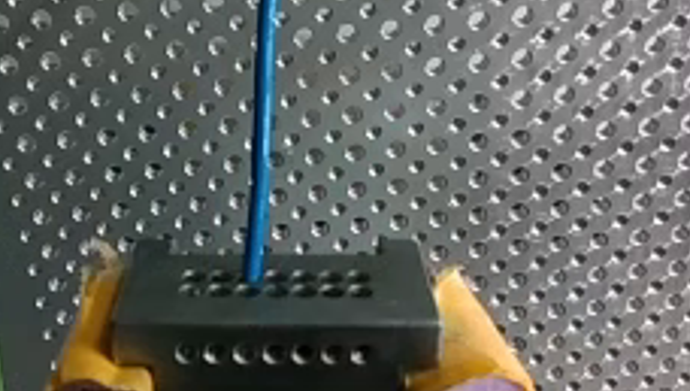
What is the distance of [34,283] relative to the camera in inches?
18.39

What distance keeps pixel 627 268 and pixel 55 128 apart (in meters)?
0.300

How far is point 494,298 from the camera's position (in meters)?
0.496

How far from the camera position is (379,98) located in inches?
17.27

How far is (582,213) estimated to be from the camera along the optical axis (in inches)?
18.64

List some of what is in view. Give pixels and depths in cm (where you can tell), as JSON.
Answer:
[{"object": "blue cable", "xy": [267, 95]}, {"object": "perforated table", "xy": [600, 95], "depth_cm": 44.7}]

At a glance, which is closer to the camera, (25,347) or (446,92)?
(446,92)

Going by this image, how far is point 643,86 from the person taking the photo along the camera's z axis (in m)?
0.446

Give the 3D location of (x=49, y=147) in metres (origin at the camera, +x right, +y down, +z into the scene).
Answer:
(-0.144, -0.024, 0.435)

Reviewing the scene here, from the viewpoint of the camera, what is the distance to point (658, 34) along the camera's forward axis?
43.6cm

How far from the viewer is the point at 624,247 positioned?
0.483 metres

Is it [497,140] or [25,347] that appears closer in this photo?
[497,140]

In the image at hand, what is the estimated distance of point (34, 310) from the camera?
0.474 metres

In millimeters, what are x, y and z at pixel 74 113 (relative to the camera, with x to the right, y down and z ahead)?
(-130, -39, 429)

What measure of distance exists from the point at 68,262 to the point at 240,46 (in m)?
0.147

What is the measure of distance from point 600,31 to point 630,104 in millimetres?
44

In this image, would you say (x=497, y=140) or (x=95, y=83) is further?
(x=497, y=140)

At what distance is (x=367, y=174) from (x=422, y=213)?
3.6 centimetres
